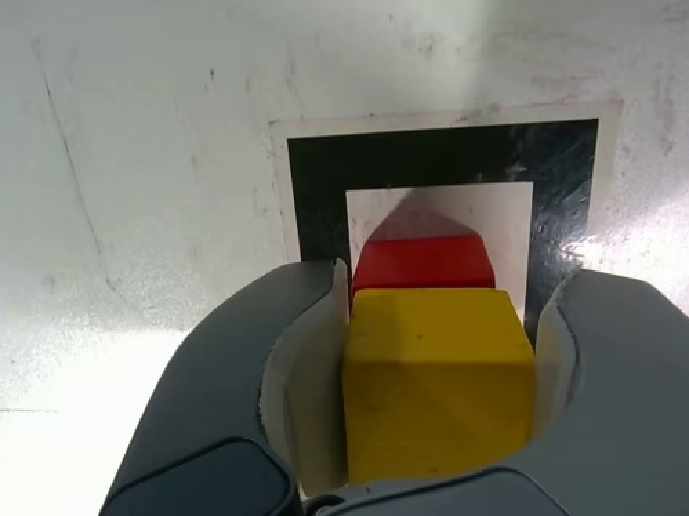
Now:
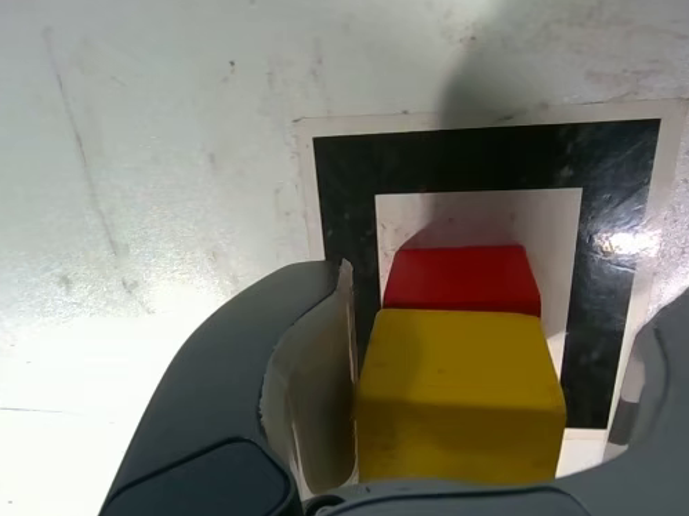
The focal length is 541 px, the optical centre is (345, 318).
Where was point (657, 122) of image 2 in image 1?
[596, 121]
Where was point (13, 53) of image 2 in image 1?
[2, 62]
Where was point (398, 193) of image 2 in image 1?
[366, 189]
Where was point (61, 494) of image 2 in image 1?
[44, 496]
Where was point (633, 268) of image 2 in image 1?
[581, 254]
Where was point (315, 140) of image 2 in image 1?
[289, 141]
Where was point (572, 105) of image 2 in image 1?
[520, 107]
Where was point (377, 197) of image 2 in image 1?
[347, 194]
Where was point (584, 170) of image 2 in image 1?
[533, 166]
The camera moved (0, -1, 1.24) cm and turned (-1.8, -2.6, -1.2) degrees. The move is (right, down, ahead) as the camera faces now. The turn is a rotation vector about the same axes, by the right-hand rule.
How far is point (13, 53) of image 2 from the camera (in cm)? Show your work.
Same point in image 1: (2, 62)
Lens distortion: small
Without the rotation = (2, 62) rotated by (1.8, 2.6, 1.2) degrees = (36, 41)
Disparity in x = 36 - 13 = 23 px
Pixels from centre = 36 - 345 = -309 px
Depth = (focal length * move right - pixels from centre * move ahead) / disparity = (541 * 0 - (-309) * 1.24) / 23 = (0 - (-383.16)) / 23 = 383.16 / 23 = 16.7 cm
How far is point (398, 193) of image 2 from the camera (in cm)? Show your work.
Same point in image 1: (366, 189)
Lens distortion: small
Without the rotation = (366, 189) rotated by (1.8, 2.6, 1.2) degrees = (394, 171)
Disparity in y = 171 - 193 = -22 px
Pixels from centre = 171 - 318 = -147 px
Depth = (focal length * move down - pixels from centre * move ahead) / disparity = (541 * (-1) - (-147) * 1.24) / (-22) = (-541 - (-182.28)) / (-22) = -358.72 / (-22) = 16.3 cm
